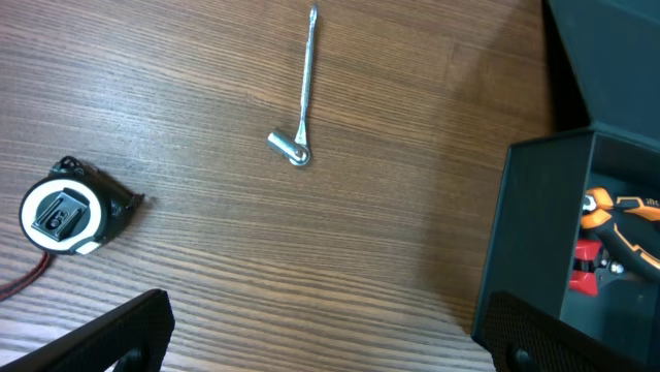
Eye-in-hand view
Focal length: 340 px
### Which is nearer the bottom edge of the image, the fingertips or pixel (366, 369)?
Pixel (366, 369) is nearer the bottom of the image than the fingertips.

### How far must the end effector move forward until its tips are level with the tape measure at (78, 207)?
About 11 cm.

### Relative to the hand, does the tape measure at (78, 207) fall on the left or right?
Easy: left.

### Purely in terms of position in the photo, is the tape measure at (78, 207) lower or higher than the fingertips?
In the photo, the tape measure at (78, 207) appears higher than the fingertips.

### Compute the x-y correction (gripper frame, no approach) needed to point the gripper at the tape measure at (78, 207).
Go 16 cm to the left and 3 cm down.

